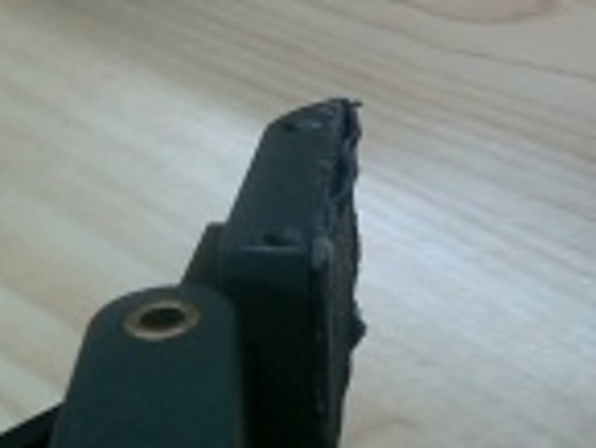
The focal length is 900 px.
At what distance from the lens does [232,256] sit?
0.076 meters

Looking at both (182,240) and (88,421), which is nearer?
(88,421)

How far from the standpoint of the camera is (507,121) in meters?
0.188

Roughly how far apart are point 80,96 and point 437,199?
0.311 feet

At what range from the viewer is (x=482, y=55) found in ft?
0.642

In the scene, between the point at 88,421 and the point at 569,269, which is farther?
the point at 569,269

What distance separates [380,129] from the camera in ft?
0.644

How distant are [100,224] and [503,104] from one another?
0.308 ft

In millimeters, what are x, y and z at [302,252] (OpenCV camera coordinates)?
(1, 2, 75)

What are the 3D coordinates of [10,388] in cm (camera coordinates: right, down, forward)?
(-5.9, 3.3, 20.0)

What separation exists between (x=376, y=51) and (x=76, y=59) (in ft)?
0.255

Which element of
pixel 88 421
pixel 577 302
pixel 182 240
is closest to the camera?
pixel 88 421

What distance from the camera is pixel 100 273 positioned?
204 millimetres

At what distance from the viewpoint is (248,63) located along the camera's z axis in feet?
0.702

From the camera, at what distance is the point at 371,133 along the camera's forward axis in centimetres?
19.7

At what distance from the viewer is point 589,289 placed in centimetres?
16.9

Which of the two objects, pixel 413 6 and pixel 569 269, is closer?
pixel 569 269

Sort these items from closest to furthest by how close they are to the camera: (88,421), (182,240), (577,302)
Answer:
1. (88,421)
2. (577,302)
3. (182,240)

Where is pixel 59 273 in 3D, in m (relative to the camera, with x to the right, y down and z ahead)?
(-0.051, 0.010, 0.207)

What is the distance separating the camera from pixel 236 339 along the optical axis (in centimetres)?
7.1

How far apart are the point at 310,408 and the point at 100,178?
145mm

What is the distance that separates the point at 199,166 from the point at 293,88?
0.028 meters

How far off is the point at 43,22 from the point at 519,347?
14.9 centimetres
